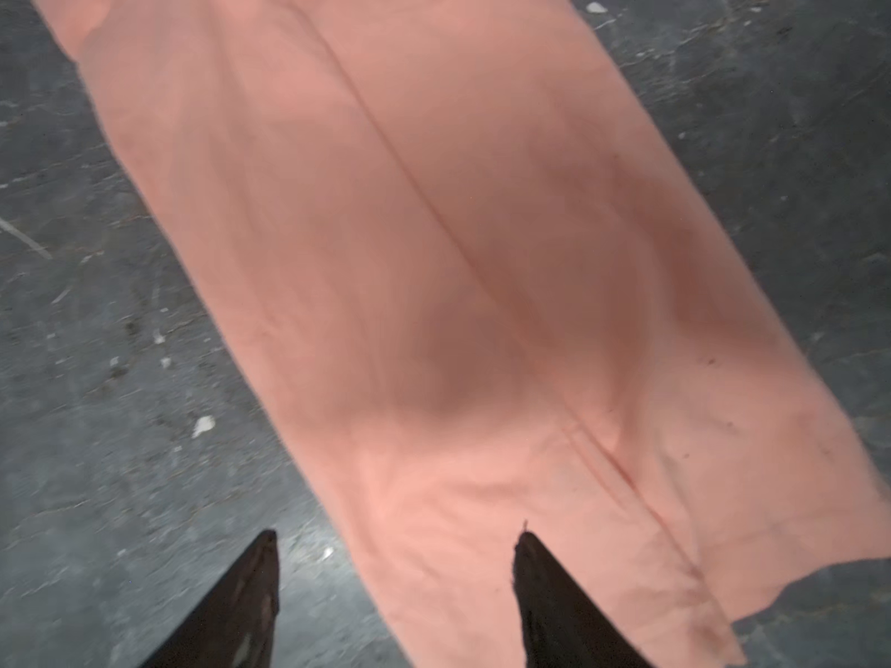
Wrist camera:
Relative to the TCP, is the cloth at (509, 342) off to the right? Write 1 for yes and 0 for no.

1

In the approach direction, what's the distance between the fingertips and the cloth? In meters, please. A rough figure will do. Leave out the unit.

0.10

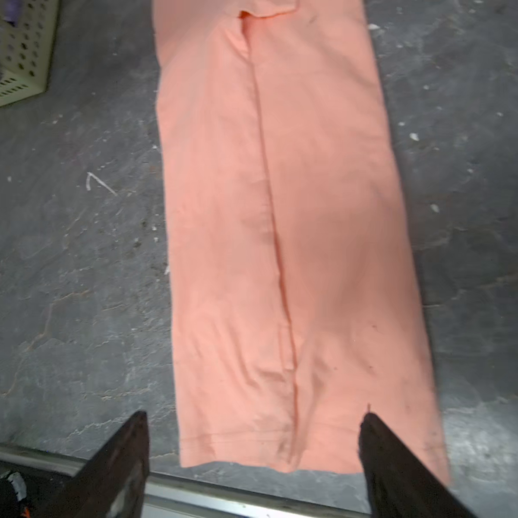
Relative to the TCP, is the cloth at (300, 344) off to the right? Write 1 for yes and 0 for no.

1

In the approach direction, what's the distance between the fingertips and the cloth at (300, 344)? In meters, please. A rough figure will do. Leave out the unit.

0.13

